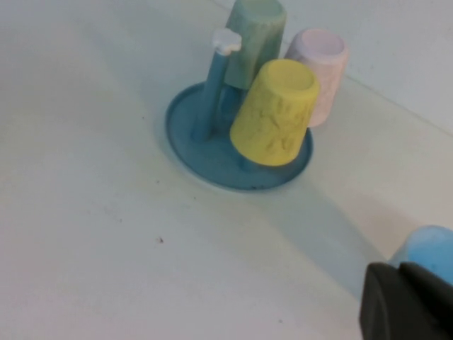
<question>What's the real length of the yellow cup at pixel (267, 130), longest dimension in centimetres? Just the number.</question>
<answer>10.3</answer>
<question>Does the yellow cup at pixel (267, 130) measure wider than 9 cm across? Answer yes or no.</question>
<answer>No.</answer>
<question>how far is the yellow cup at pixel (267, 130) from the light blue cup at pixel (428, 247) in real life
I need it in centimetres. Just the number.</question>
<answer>18.3</answer>
